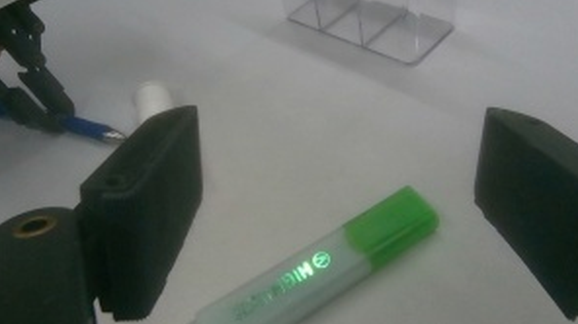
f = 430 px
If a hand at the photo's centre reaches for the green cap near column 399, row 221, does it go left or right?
right
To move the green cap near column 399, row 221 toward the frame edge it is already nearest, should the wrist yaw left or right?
left
